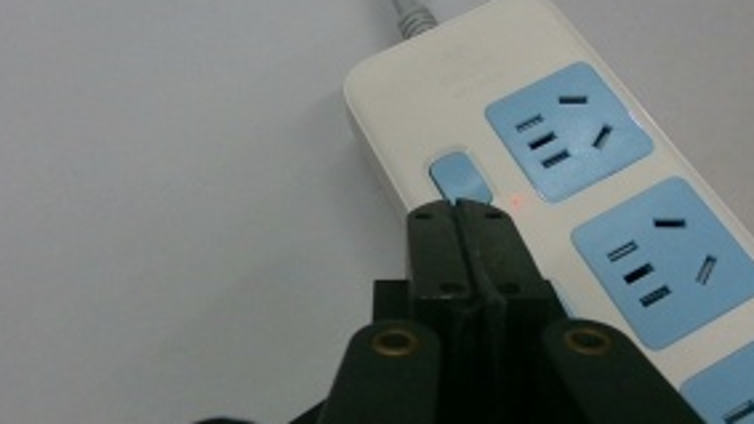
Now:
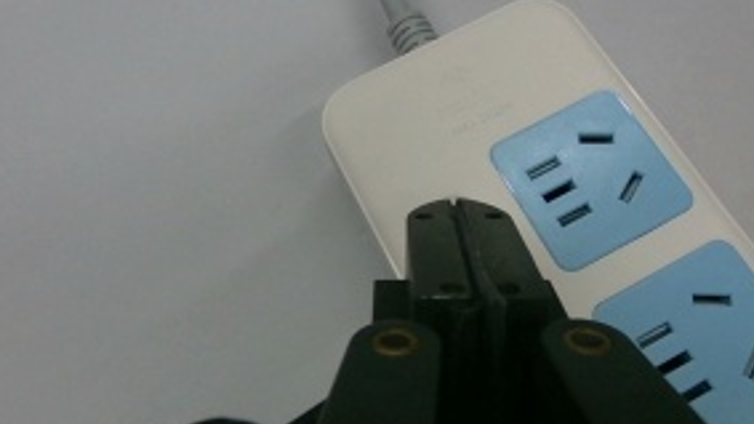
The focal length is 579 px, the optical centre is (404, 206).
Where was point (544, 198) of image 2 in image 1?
[530, 147]
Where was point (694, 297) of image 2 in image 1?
[655, 222]
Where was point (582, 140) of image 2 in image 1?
[561, 101]
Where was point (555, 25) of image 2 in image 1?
[539, 12]
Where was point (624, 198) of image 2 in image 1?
[597, 146]
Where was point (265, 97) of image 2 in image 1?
[290, 81]
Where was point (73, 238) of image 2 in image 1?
[120, 199]
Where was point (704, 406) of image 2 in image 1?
[663, 307]
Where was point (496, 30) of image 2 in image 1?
[490, 17]
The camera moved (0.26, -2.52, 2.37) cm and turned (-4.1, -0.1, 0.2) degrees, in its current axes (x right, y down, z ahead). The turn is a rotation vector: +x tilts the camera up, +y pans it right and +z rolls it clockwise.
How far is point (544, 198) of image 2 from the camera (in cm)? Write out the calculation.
In image 1: (530, 147)
Lens distortion: small
Without the rotation = (530, 147) rotated by (4.1, 0.1, -0.2) degrees = (532, 104)
Disparity in y = 104 - 198 = -94 px
Pixels from centre = 104 - 206 = -102 px
Depth = (focal length * move down - pixels from centre * move ahead) / disparity = (579 * (-2.52) - (-102) * 2.37) / (-94) = (-1459.08 - (-241.74)) / (-94) = -1217.34 / (-94) = 13.0 cm
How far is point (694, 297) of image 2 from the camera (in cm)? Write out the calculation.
In image 1: (655, 222)
Lens distortion: small
Without the rotation = (655, 222) rotated by (4.1, 0.1, -0.2) degrees = (656, 180)
Disparity in y = 180 - 297 = -117 px
Pixels from centre = 180 - 206 = -26 px
Depth = (focal length * move down - pixels from centre * move ahead) / disparity = (579 * (-2.52) - (-26) * 2.37) / (-117) = (-1459.08 - (-61.62)) / (-117) = -1397.46 / (-117) = 11.9 cm
